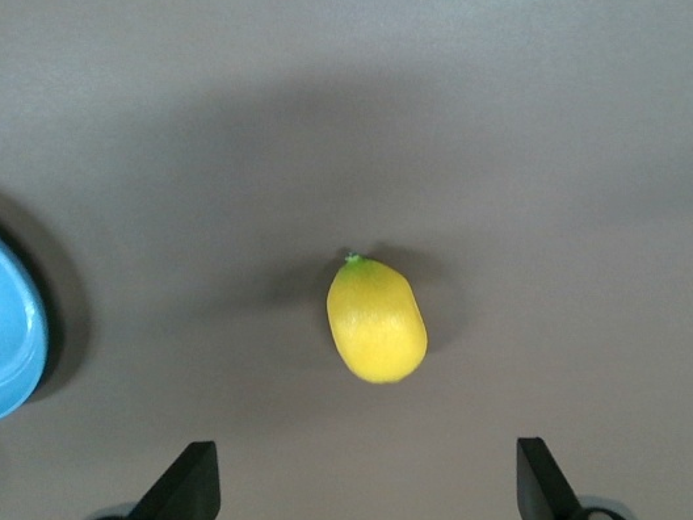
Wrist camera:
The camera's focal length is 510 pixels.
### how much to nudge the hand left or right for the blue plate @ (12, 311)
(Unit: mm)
left 270

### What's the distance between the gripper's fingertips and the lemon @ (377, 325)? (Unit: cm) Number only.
15.2

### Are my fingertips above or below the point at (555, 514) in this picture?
above

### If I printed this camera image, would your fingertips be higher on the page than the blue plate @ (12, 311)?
no

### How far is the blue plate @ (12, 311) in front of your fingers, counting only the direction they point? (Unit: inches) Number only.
8.1

